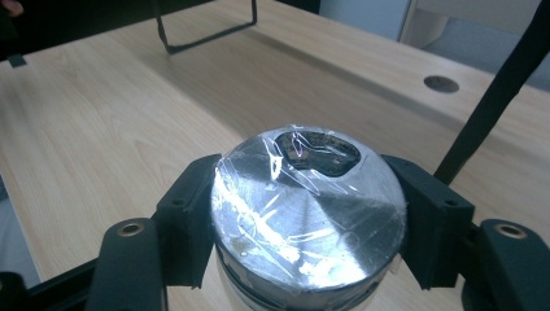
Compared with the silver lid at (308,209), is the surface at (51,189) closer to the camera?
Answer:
no
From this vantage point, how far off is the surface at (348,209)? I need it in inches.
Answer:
approximately 3.3 inches
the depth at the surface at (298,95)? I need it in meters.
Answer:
approximately 0.438 meters
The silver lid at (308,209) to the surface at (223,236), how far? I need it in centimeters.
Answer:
approximately 2.5 centimeters
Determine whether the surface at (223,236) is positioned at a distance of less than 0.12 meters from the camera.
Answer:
yes
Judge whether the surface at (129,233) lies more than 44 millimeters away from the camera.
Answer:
yes
